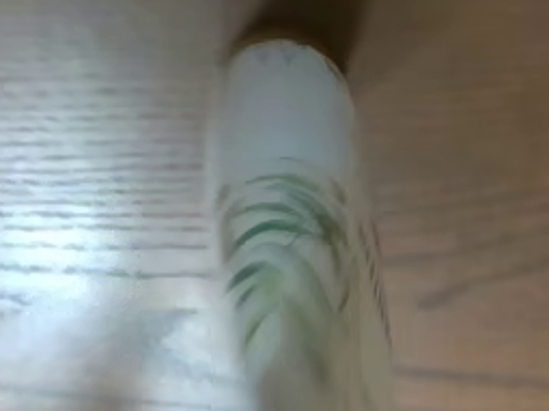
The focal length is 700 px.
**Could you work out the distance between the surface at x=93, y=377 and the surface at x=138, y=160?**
11.3 centimeters

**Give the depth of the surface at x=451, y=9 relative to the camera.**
25.3 centimeters

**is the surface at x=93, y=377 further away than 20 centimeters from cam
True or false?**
true

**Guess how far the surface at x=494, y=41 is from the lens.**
25.9 centimeters

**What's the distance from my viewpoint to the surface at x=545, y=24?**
25.6 centimeters

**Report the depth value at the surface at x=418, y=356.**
32.8 centimeters

